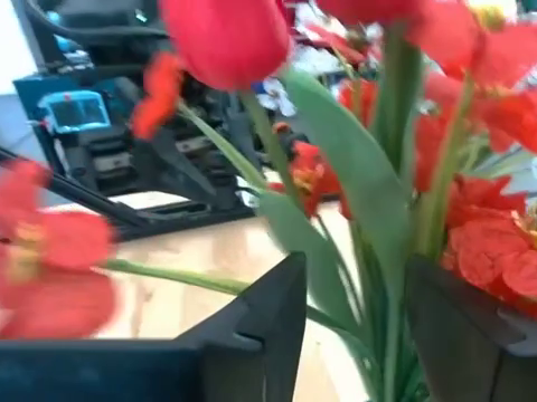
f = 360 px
(1) Fingertips to the green leaf located at [338, 134]: how far (cm)? Reply in plain English.
Solution: Measured from the fingertips, the green leaf located at [338, 134] is 3.9 centimetres away.
(2) How much does the wrist need to advance for the fingertips to be even with the green stem located at [435, 202] (cm)? Reply in plain English.
Solution: The fingertips would draw even with the green stem located at [435, 202] after a forward move of 0.6 centimetres.
(3) Checking alignment with the green stem located at [435, 202]: does the arm go left or right? Reply in plain English.
Solution: From the hand's current position, the green stem located at [435, 202] is to the right.
